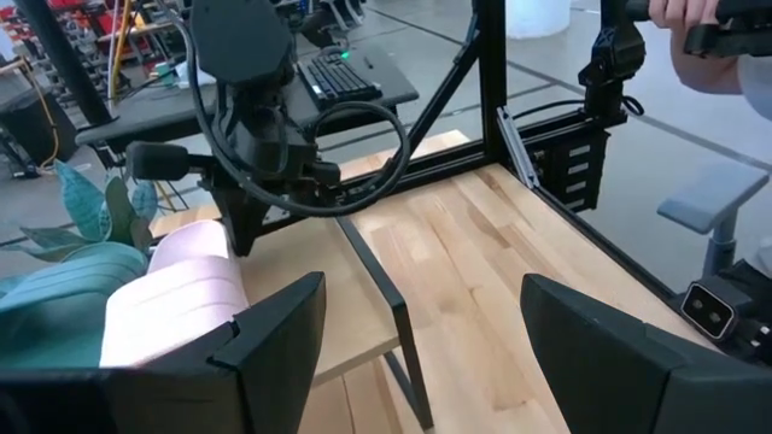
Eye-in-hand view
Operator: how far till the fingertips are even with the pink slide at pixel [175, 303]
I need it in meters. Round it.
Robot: 0.15 meters
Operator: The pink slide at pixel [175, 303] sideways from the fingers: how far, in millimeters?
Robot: left by 169 millimeters
